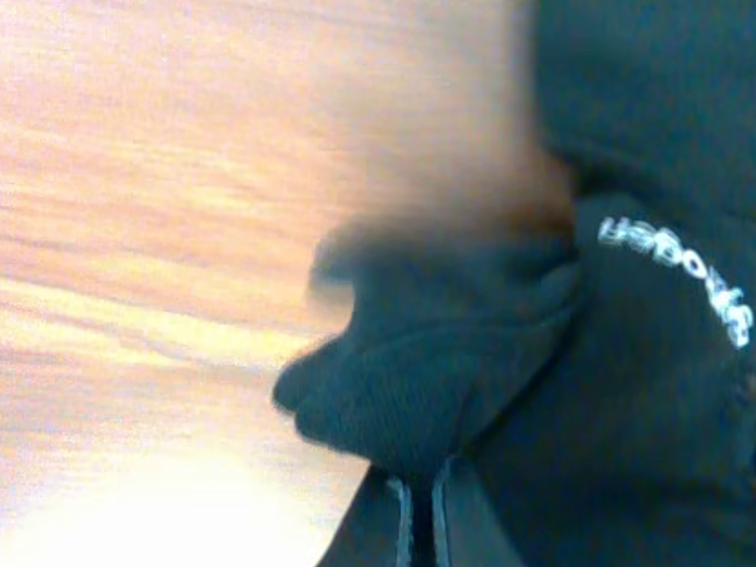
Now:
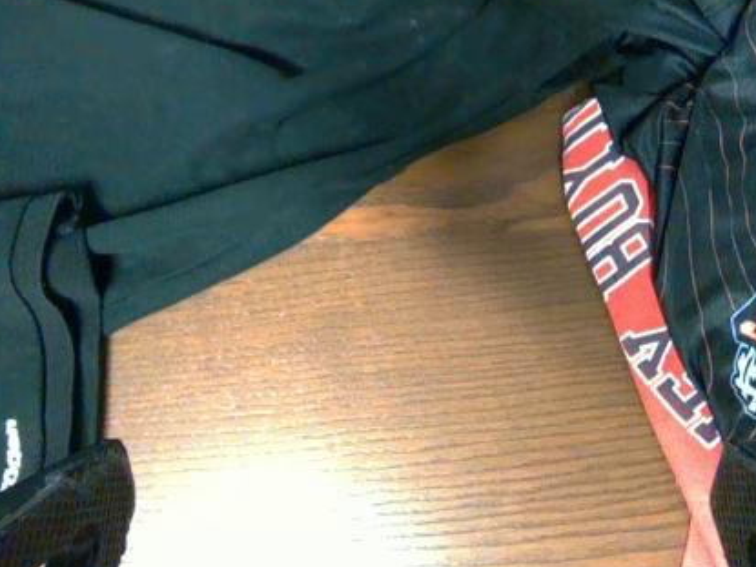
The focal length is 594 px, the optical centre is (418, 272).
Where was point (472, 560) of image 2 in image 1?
out of view
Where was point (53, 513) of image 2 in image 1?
on the gripper
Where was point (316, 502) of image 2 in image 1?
out of view
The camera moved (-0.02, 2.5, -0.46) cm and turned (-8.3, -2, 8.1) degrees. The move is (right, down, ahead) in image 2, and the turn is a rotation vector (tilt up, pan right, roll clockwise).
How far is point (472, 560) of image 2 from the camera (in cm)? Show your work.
Match in image 1: out of view, so can't triangulate
Depth ≈ 26.1 cm
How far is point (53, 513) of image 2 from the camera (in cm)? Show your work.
Match in image 1: it moves with the camera, so can't triangulate
Depth ≈ 7.6 cm
